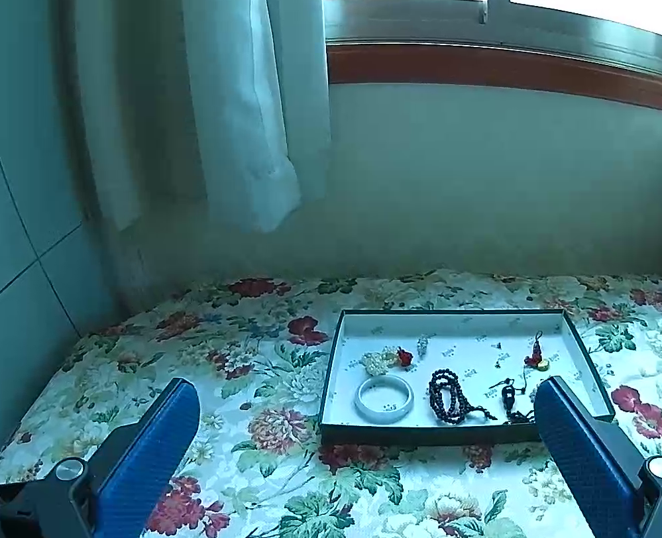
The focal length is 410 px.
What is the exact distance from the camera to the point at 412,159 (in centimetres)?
70.3

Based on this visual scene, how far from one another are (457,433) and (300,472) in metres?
0.166

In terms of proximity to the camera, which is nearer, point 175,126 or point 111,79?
point 111,79

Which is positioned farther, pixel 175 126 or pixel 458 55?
pixel 175 126

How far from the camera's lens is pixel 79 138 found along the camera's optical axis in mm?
673

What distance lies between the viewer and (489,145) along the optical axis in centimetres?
67.4

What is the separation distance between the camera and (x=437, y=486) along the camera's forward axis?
35.2 cm

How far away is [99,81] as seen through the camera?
53.3 centimetres

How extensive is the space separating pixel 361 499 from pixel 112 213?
597mm

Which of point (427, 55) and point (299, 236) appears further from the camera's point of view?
point (299, 236)

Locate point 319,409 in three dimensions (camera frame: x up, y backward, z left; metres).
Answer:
(-0.150, -0.418, 0.014)

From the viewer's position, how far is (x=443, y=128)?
0.670 metres

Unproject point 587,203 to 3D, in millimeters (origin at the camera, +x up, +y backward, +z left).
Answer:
(133, -696, -510)

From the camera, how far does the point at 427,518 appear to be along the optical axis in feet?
1.058

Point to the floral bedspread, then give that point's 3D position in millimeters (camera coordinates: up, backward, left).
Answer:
(368, 537), at (-243, -313, -28)

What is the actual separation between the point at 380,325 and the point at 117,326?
45.4 centimetres

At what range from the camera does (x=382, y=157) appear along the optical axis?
708mm

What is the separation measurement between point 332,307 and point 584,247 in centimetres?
54.1

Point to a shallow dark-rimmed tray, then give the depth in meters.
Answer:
(340, 348), 0.541 meters
